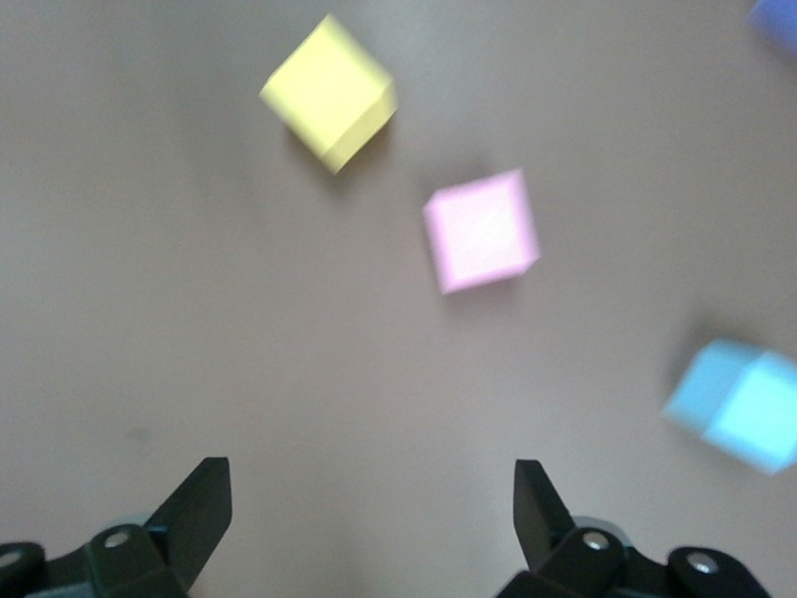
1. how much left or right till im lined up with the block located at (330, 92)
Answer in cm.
left by 3.8 cm
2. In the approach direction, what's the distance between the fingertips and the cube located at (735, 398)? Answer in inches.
approx. 6.5 in
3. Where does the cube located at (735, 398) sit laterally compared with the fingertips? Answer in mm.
right by 239 mm
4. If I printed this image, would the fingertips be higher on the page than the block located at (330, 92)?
no
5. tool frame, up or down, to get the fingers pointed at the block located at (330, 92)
up
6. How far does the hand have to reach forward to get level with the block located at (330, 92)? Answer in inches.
approx. 6.9 in
